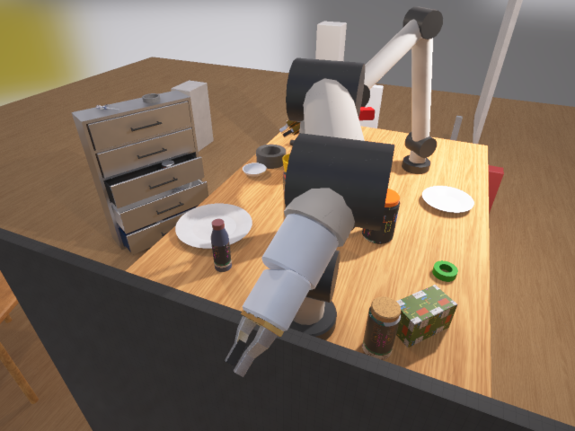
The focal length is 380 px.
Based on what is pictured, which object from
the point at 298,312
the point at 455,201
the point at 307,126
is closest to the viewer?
the point at 307,126

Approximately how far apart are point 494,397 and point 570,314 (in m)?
0.728

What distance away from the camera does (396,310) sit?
0.717 metres

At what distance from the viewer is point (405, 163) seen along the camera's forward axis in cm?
142.3

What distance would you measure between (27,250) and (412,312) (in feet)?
2.315

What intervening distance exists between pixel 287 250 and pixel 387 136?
56.18 inches

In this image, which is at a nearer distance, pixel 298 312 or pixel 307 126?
pixel 307 126

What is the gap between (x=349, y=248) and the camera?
1067mm

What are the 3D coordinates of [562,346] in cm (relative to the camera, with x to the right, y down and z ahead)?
(129.3, 61.4, 180.1)

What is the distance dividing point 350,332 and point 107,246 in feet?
6.545

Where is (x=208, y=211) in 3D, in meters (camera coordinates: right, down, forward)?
(-0.245, -0.013, 1.195)

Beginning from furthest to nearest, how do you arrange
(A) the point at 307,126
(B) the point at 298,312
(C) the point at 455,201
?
(C) the point at 455,201 > (B) the point at 298,312 > (A) the point at 307,126

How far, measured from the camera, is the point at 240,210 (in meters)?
1.193

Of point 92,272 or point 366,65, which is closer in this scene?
point 92,272

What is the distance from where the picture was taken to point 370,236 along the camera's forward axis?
1.073 m

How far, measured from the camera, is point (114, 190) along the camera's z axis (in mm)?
2061

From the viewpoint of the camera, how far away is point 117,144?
203.5 centimetres

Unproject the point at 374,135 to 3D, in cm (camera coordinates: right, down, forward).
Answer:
(38.7, -35.9, 171.3)

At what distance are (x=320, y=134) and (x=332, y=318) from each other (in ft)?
1.535

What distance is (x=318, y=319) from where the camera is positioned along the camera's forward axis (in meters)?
0.810

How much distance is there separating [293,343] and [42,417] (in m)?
1.575

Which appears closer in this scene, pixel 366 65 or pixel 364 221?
pixel 364 221

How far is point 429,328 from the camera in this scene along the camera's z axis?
79.9cm
